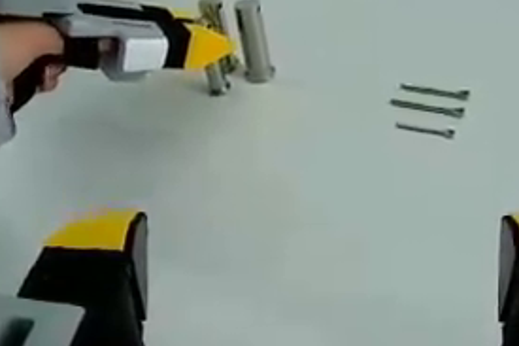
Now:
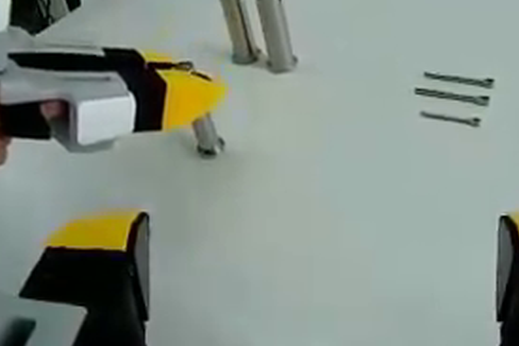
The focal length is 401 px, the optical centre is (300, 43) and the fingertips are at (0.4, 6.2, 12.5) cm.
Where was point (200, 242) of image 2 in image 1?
[186, 248]
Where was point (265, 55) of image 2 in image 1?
[242, 65]
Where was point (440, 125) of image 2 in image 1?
[415, 137]
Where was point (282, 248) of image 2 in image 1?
[264, 255]
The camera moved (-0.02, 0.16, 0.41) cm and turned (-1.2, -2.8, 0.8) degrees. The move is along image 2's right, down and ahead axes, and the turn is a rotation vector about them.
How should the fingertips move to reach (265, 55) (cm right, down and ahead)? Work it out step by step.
Match in image 1: (242, 65)
Lens distortion: small
With the camera's turn undone = (242, 65) rotated by (1.2, 2.8, -0.8) degrees = (262, 57)
Shift in x = 262 − 265 = -3 px, too small to triangulate
Depth by eye ≈ 34.3 cm
Right of the camera = (x − centre x) × depth / focal length = (265 − 300) × 34.3 / 401 = -3.0 cm
Down from the camera = (y − centre y) × depth / focal length = (55 − 43) × 34.3 / 401 = 1.0 cm
Offset = (right, down, depth) − fingertips = (-3.0, 1.0, 34.3) − (0.4, 6.2, 12.5) = (-3.4, -5.2, 21.8) cm
Between the fingers? no
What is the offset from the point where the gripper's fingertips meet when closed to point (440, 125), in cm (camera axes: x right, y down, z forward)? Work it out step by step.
Match in image 1: (415, 137)
Lens distortion: small
With the camera's turn undone = (415, 137) rotated by (1.2, 2.8, -0.8) degrees = (437, 128)
Shift in x = 437 − 440 = -3 px, too small to triangulate
Depth by eye ≈ 23.4 cm
Right of the camera ≈ 8.6 cm
Down from the camera ≈ 5.1 cm
Offset = (right, down, depth) − fingertips = (8.6, 5.1, 23.4) − (0.4, 6.2, 12.5) = (8.2, -1.1, 10.9) cm
Between the fingers? no
